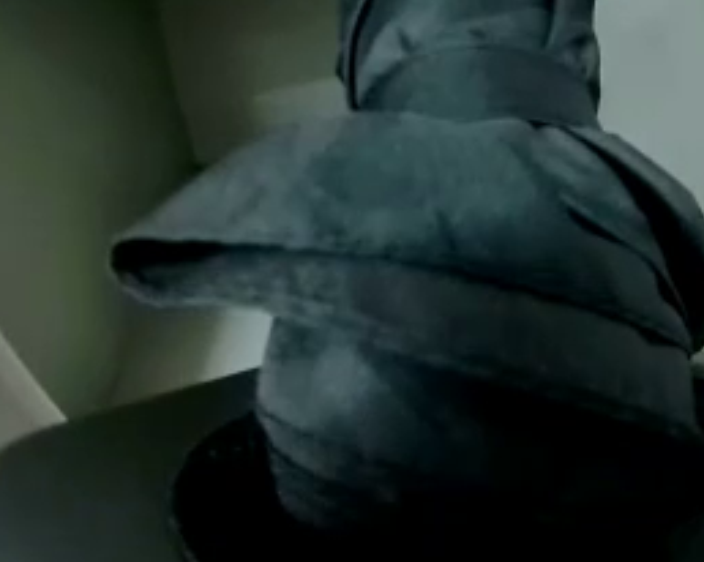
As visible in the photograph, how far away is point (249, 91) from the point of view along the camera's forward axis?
41.3cm

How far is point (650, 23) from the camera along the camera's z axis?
133 millimetres

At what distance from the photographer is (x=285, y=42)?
390mm

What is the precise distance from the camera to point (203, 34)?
370mm

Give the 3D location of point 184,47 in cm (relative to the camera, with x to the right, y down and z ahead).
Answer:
(-18.0, -21.4, 37.5)

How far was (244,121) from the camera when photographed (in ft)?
1.411

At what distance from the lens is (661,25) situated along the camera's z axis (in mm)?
128

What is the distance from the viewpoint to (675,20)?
0.119 m

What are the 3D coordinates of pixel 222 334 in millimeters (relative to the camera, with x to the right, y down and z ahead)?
(-64, 28, 222)

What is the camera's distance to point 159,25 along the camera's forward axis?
1.147 feet

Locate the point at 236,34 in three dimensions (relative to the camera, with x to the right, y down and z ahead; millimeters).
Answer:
(-131, -234, 377)

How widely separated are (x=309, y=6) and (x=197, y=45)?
0.120 meters

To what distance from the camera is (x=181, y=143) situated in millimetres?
397
